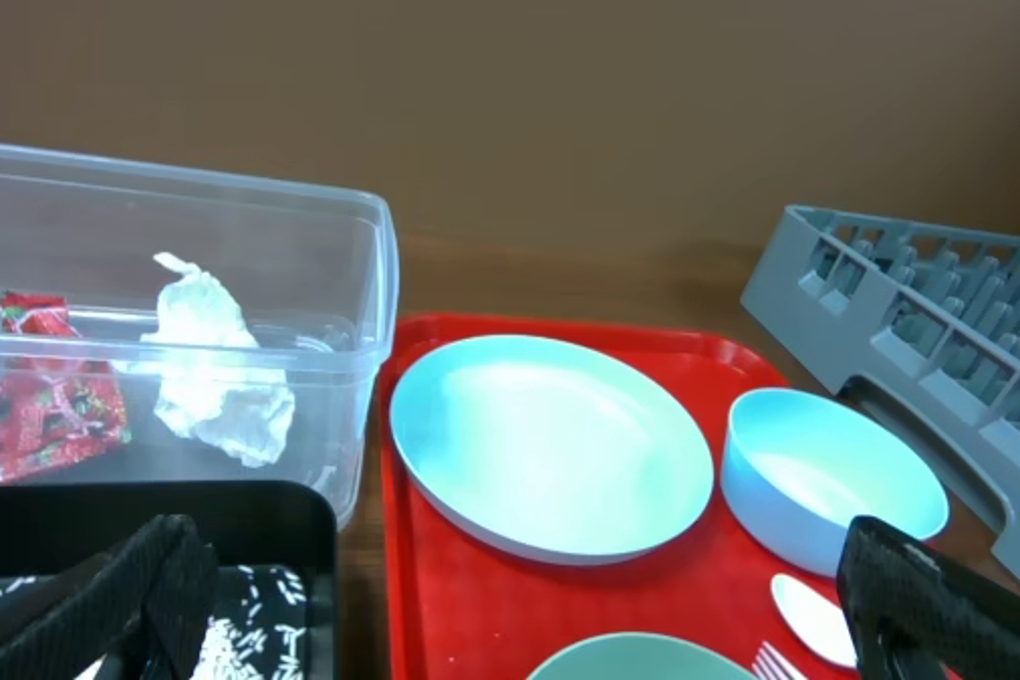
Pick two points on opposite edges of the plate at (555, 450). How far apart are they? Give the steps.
Real span ~ 18.0 cm
Edge pixels: (394, 399), (706, 503)
Span in the image = sqrt((706 - 394)**2 + (503 - 399)**2) = 329 px
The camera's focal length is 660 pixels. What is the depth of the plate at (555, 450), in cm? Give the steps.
Depth = focal length * real span / span in the image = 660 * 18.0 / 329 = 36.1 cm
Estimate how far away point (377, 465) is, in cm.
35.1
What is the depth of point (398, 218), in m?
0.611
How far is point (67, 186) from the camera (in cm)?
36.3
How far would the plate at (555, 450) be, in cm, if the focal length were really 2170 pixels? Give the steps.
Depth = focal length * real span / span in the image = 2170 * 18.0 / 329 = 118.7 cm
